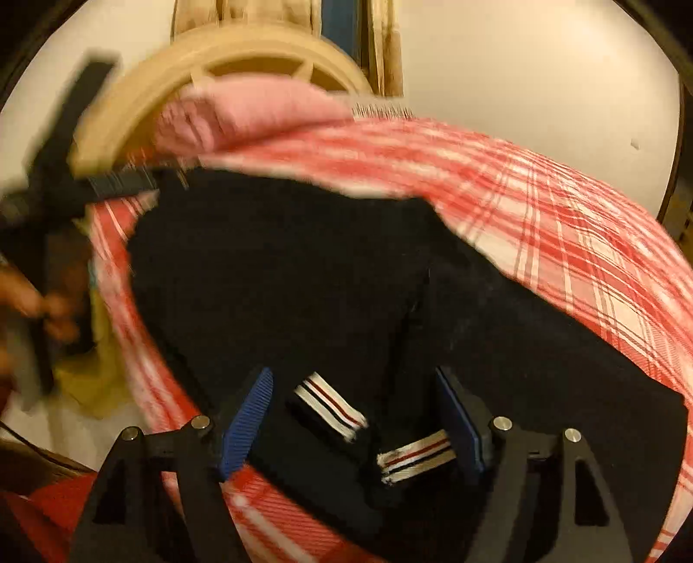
| viewer distance to the pants seen at (282, 277) | 0.178 meters |
| the surface at (525, 373) depth from viewpoint | 0.126 meters |
| nearest pick (the surface at (350, 497), the surface at (358, 124)) | the surface at (350, 497) |
| camera-nearest of the surface at (388, 127) and the surface at (560, 215) | the surface at (560, 215) |
| farther target (the surface at (333, 383), the surface at (454, 410)) | the surface at (333, 383) |
| the pants seen at (282, 277) to the surface at (454, 410) straight line | 0.136 meters |
